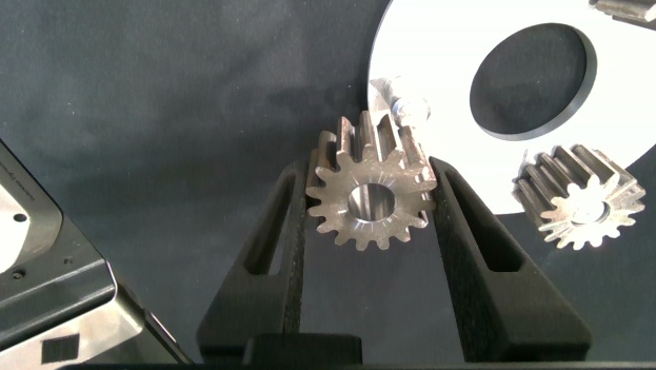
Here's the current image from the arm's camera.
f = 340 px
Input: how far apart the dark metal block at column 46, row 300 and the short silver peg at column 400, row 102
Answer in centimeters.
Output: 36.1 centimeters.
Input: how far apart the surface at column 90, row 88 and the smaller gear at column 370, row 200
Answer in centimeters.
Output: 14.5 centimeters.
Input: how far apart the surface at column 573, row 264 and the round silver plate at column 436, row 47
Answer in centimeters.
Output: 17.2 centimeters.
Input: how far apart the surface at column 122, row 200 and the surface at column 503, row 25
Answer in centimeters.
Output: 21.2 centimeters.
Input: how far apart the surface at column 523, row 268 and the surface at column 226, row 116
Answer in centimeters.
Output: 14.1 centimeters.
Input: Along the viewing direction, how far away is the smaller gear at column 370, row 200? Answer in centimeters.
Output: 11.5 centimeters.
